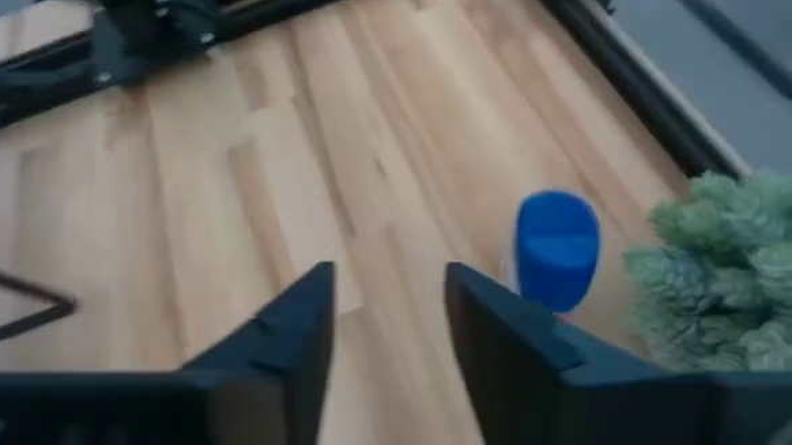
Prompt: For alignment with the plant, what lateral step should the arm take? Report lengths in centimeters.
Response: Should be 15.0 centimeters to the right.

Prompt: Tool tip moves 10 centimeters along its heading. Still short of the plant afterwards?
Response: nope

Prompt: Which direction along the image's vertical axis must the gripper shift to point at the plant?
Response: Camera frame says down.

